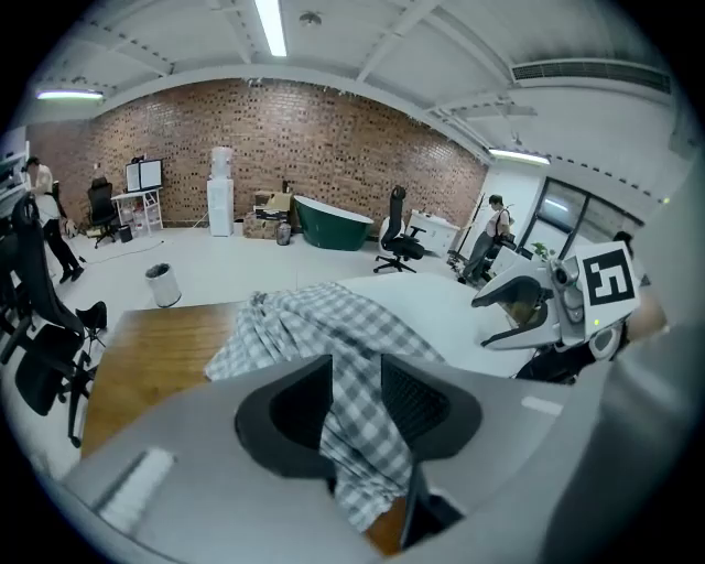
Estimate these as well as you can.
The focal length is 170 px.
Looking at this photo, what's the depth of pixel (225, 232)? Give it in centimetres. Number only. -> 215.9
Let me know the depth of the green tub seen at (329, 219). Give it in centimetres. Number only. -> 231.0
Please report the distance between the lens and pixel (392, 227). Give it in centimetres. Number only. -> 222.2
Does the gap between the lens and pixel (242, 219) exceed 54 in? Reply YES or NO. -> YES
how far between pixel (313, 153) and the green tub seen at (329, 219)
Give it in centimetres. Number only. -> 123.0
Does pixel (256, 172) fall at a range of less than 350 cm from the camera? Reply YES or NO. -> YES
